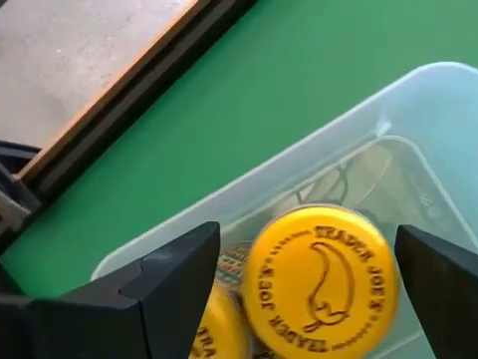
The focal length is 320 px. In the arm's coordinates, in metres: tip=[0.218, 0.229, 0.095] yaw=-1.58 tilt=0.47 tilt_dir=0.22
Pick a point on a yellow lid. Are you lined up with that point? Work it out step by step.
Yellow lid: at (321, 281)
Spot straight below the gripper: (308, 239)
Offset right in the image: about 0.003 m
Offset up in the image: about -0.011 m
Image right, in the arm's axes = (cos(yaw), sin(yaw)) = (cos(-1.58), sin(-1.58)) = (-0.009, -1.000)
Image up, in the arm's axes = (-sin(yaw), cos(yaw)) = (1.000, -0.009)
Move = offset right * image right + offset up * image up = 0.003 * (-0.009, -1.000) + (-0.011) * (1.000, -0.009) = (-0.011, -0.003) m
Target = tip + move = (0.218, 0.229) + (-0.011, -0.003) = (0.207, 0.226) m
Distance to move = sqrt((-0.011)^2 + (-0.003)^2) = 0.011 m
Lined up (within 0.02 m)? 0.011 < 0.02, so yes
